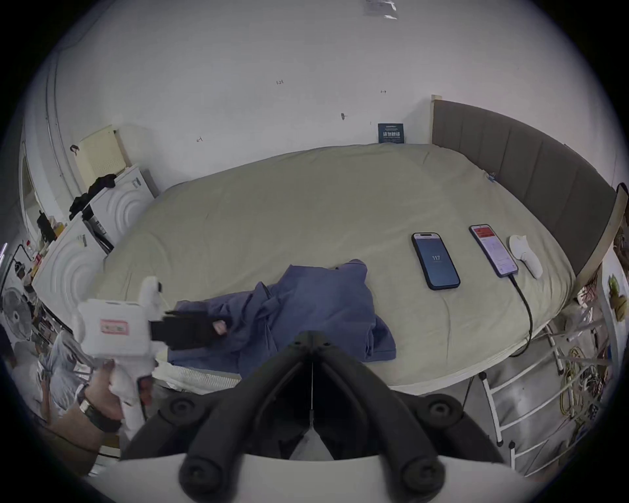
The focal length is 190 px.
**How far is the spot at pixel (207, 250) from me, looking through this camera?
(A) 0.466 meters
(B) 0.065 meters
(C) 0.125 meters
(D) 0.242 meters**
(A) 0.466 meters

**hey which is further back, the spot at pixel (454, 381) or the spot at pixel (252, 254)
(A) the spot at pixel (454, 381)
(B) the spot at pixel (252, 254)**
(B) the spot at pixel (252, 254)

**Depth reading at the spot at pixel (419, 198)?
(A) 0.836 meters
(B) 0.481 meters**
(B) 0.481 meters

**the camera and the spot at pixel (434, 311) more than 0.1 meters apart?
(A) Yes
(B) No**
(A) Yes

